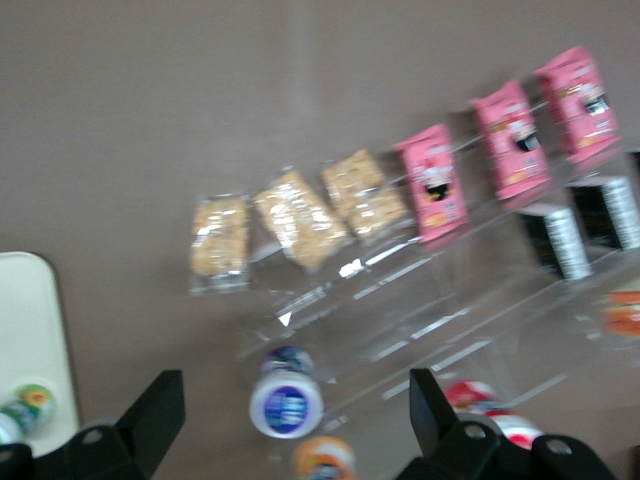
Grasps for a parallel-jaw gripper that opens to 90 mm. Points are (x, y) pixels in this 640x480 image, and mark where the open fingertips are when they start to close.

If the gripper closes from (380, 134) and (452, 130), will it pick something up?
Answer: No

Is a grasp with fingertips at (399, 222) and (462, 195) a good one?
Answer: Yes

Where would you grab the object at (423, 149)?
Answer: [[398, 218], [461, 193]]

